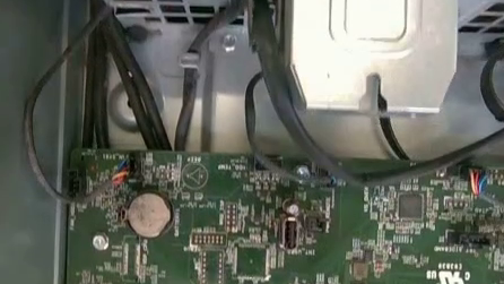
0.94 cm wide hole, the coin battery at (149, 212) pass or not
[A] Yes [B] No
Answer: [B]
